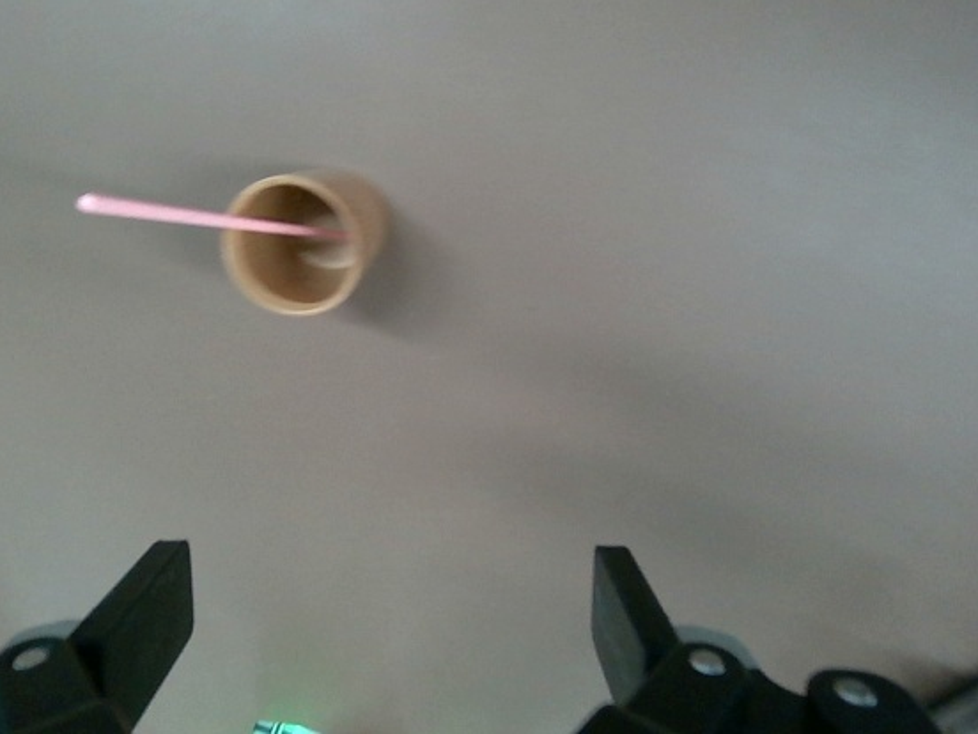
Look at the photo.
[request] How much does the wrist need to advance for the fingertips to be even with the tan cup?
[reply] 31.2 centimeters
[request] How much lateral travel brings the tool tip in line with the tan cup?
[reply] 9.0 centimeters to the left
